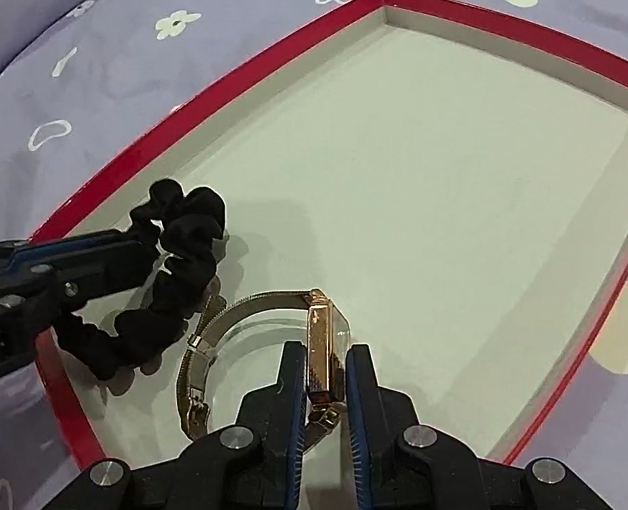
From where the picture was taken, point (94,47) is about 34.5 cm away.
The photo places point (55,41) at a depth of 38.8 cm.
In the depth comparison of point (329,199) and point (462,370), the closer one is point (462,370).
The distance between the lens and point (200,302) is 16.4 cm.
